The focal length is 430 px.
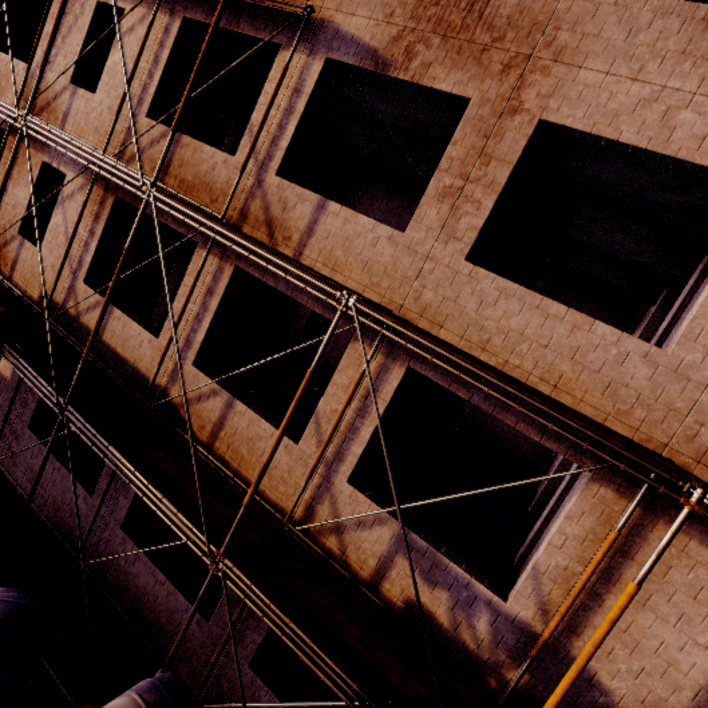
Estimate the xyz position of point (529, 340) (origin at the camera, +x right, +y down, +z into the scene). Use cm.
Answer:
(247, -18, 590)

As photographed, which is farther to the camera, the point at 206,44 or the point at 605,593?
the point at 206,44

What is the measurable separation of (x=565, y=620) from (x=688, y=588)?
153cm

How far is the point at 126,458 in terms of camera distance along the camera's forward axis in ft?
23.1

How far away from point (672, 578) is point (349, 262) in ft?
20.4

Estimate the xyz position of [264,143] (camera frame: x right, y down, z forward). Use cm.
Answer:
(-166, -393, 818)

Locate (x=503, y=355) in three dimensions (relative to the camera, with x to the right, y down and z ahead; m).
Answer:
(2.16, 0.02, 6.04)

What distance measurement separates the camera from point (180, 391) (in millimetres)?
8812

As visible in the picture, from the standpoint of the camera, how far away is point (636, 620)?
5157 mm

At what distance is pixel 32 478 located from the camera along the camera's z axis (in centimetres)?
1086

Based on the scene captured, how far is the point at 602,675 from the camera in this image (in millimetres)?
5287

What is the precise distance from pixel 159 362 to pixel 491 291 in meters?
6.51

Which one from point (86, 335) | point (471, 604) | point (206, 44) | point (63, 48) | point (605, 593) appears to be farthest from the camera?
point (63, 48)

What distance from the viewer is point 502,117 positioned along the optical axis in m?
6.23

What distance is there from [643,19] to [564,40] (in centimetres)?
94

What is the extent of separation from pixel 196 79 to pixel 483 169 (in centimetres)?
452

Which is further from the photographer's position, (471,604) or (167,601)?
(167,601)

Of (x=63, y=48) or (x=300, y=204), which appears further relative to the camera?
(x=63, y=48)

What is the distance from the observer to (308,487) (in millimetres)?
7366

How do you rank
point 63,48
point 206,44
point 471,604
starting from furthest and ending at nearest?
point 63,48 > point 206,44 > point 471,604

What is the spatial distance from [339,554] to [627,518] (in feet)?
14.1

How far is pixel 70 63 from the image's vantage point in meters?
11.0

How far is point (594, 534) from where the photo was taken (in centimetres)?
541
